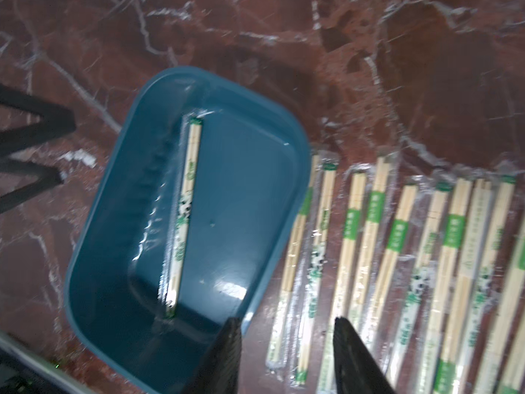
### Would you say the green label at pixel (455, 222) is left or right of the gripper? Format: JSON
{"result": "right"}

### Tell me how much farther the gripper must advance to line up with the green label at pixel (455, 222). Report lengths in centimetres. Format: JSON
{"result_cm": 12.3}

